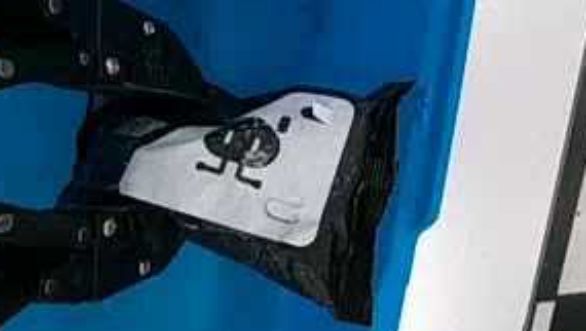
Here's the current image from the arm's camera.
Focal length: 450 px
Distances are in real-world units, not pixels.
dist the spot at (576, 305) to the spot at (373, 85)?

~1858 mm.

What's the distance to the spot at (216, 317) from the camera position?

~230 mm.

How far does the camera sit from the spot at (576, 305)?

~1609 mm.

